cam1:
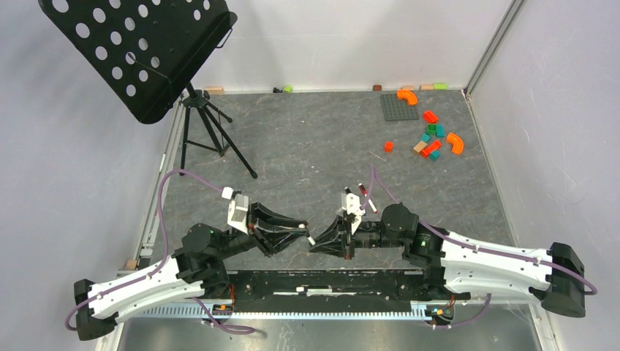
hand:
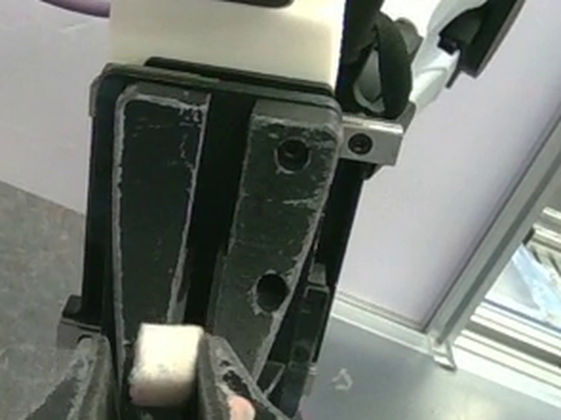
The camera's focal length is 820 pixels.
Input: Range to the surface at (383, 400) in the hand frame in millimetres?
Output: 736 mm.
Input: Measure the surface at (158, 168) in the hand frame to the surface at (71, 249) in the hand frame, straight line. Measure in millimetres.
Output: 556 mm.
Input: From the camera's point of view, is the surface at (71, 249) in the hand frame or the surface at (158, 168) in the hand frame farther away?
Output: The surface at (71, 249) in the hand frame.
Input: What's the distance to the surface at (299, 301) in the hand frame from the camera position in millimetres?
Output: 221 mm.
